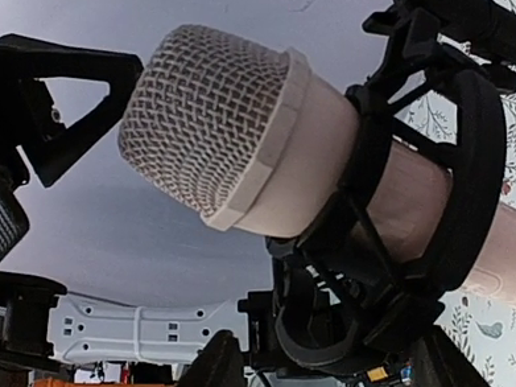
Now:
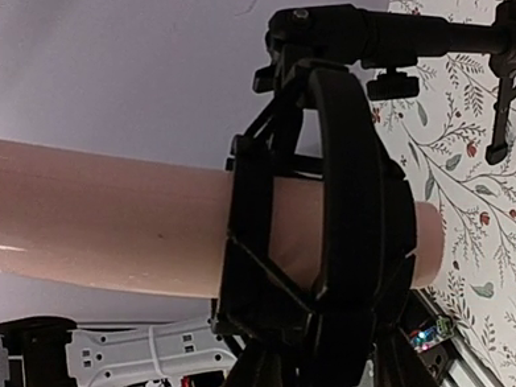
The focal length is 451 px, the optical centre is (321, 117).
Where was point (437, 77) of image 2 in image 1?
hidden
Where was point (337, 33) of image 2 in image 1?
[459, 19]
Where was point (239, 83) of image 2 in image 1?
hidden
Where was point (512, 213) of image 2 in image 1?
out of view
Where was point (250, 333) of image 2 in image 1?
on the gripper
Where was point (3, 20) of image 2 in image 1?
out of view
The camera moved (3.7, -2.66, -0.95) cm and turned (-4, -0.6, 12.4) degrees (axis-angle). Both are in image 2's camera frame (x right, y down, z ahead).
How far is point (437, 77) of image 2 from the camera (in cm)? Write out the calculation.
In image 1: hidden, so can't triangulate
Estimated depth ≈ 39.0 cm
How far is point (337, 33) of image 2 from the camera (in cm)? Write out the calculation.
In image 1: (459, 19)
Lens distortion: too large to triangulate
Estimated depth ≈ 16.5 cm
